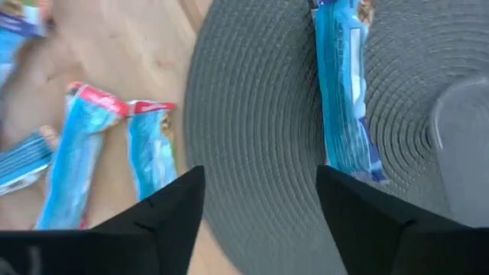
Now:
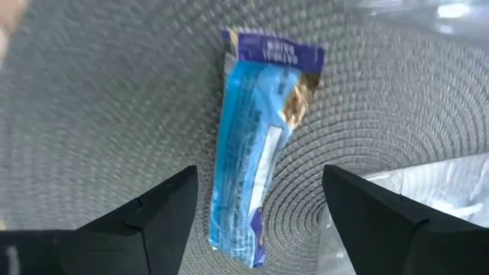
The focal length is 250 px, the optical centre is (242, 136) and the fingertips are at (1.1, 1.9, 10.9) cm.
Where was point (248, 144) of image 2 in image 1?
[339, 48]
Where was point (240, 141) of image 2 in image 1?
[333, 48]
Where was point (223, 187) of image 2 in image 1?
[329, 93]
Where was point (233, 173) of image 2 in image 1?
[334, 78]
